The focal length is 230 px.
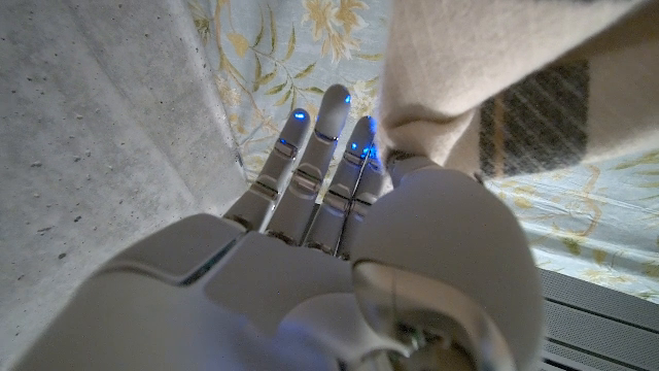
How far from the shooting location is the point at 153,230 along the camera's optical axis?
51.3 cm

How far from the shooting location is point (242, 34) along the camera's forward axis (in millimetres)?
437

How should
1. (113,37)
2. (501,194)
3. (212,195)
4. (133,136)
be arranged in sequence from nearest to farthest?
1. (113,37)
2. (133,136)
3. (501,194)
4. (212,195)

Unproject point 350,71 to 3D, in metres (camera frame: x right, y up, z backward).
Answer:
(0.031, 0.204, -0.416)

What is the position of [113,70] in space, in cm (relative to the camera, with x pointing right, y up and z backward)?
(-36.4, 18.8, -37.9)

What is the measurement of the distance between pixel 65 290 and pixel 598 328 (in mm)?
2021

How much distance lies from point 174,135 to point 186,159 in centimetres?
6.2

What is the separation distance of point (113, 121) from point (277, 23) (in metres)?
0.323

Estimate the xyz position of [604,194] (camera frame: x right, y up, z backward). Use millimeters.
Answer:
(493, -2, -417)

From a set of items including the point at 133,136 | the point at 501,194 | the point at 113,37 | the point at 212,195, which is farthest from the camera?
the point at 212,195

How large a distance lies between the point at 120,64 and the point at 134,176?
184 millimetres

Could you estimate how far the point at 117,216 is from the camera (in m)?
0.435

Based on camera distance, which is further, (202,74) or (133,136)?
(202,74)

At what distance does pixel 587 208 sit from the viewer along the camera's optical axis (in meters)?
0.447

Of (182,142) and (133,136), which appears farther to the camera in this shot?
(182,142)

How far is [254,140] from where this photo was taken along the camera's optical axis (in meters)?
0.632

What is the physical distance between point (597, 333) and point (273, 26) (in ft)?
6.126

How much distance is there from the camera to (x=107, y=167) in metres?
0.402

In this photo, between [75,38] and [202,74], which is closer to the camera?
[75,38]

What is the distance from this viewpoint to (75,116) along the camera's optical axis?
0.347 metres

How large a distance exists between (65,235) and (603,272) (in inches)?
42.50

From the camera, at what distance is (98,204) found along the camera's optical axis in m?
0.400

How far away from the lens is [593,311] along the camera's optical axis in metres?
1.211
